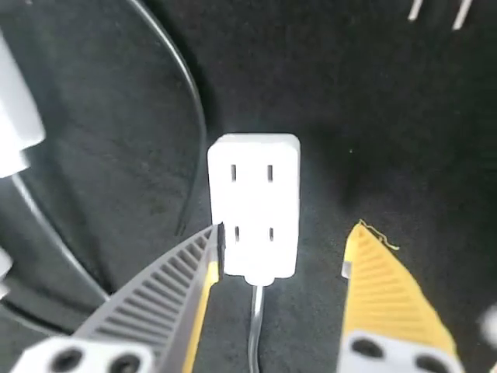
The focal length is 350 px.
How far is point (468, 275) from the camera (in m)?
0.142
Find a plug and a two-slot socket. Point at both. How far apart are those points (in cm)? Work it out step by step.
Plug: at (254, 167), depth ≈ 12.5 cm
Two-slot socket: at (234, 166), depth ≈ 12.8 cm
Difference in the image plane ≈ 0.7 cm
Depth difference = 12.8 − 12.5 = 0.3 cm
Distance = √(difference in the image plane² + depth difference²) = √(0.7² + 0.3²) = 0.8 cm
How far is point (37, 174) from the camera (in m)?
0.171
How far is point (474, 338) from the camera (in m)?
0.149
